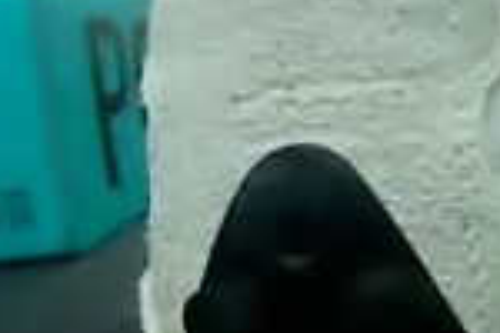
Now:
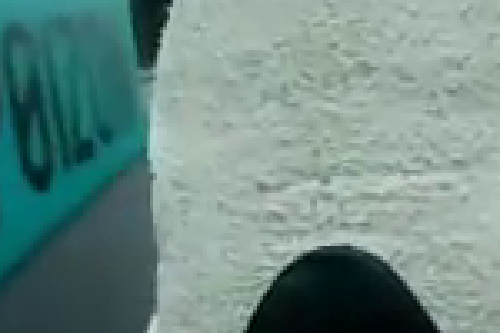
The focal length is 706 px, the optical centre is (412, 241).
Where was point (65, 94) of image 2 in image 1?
hidden
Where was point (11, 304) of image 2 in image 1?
[126, 246]
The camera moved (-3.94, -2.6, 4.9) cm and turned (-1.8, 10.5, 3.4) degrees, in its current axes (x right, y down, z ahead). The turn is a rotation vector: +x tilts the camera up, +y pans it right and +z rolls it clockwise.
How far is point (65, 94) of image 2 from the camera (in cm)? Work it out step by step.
Match in image 1: hidden, so can't triangulate
Depth ≈ 42.5 cm
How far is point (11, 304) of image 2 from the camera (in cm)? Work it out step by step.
Match in image 1: (126, 246)
Lens distortion: too large to triangulate
Depth ≈ 28.6 cm
